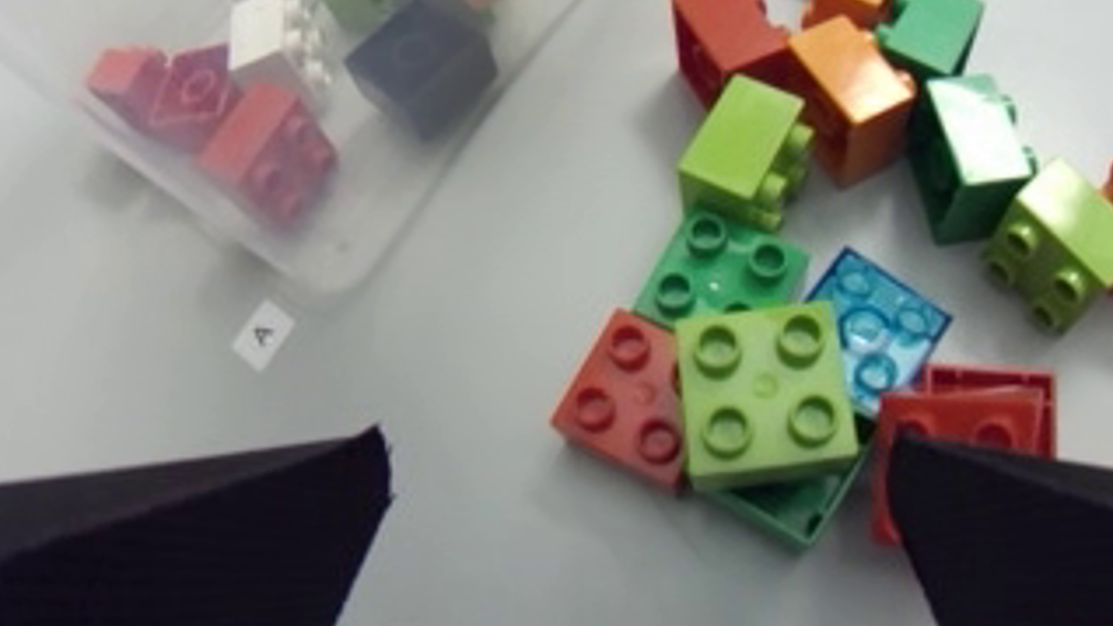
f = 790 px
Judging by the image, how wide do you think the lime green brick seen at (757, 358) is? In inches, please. It's about 1.2 in across.
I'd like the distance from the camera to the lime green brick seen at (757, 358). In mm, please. Approximately 148 mm.
